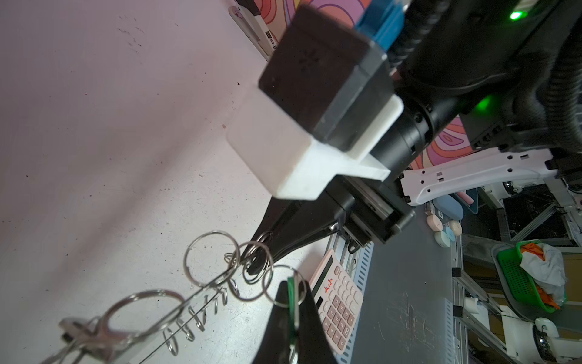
**Depth to the surface at <173, 85>, please. [millimeters] A rough figure will do. Answer in JSON.**
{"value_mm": 384}

**So how far is the surface at <251, 245> from the green-tagged key at <291, 296>? [millimeters] A rough figure will do. Answer in JSON.**
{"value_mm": 77}

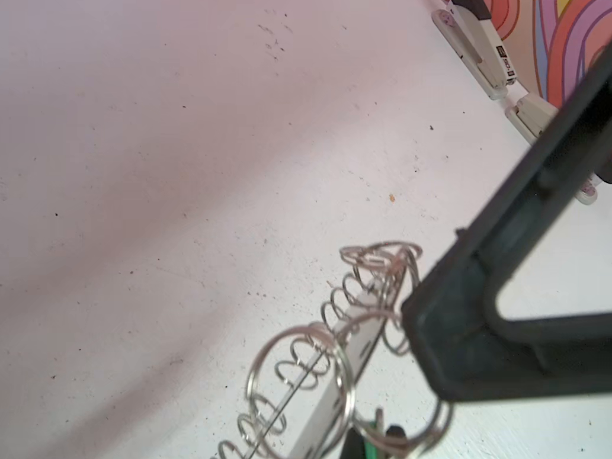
**Depth to the surface at <517, 241>, please. [millimeters] A rough figure will do. Answer in JSON.**
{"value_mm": 60}

**So how far is the surface at <74, 236> from the surface at <517, 241>? [millimeters] A rough figure will do. Answer in JSON.**
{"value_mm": 310}

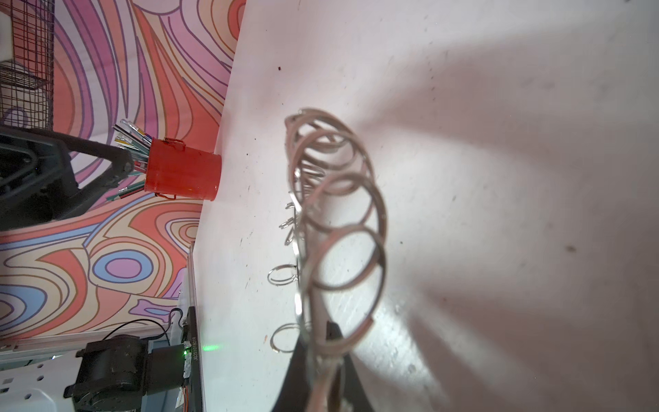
**Depth to the surface at <559, 199>, please. [millimeters] A rough figure will do. Answer in JSON.**
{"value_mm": 65}

**So how far is the surface at <424, 61> from the surface at <565, 90>? [millimeters] A rough figure will do. Answer in JSON.**
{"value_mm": 54}

